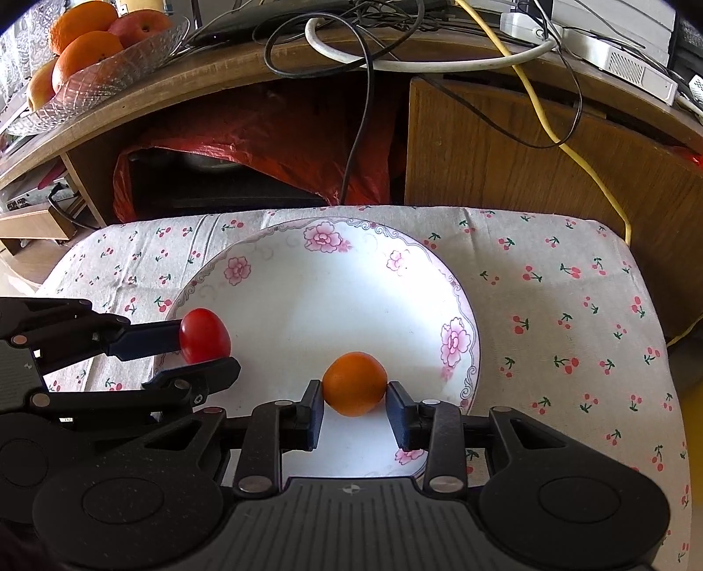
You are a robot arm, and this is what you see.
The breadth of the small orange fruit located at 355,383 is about 2.8 cm.
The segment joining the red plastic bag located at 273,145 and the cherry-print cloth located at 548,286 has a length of 28.3 cm.
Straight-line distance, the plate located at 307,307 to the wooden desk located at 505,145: 19.1 cm.
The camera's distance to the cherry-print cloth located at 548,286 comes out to 20.4 cm.
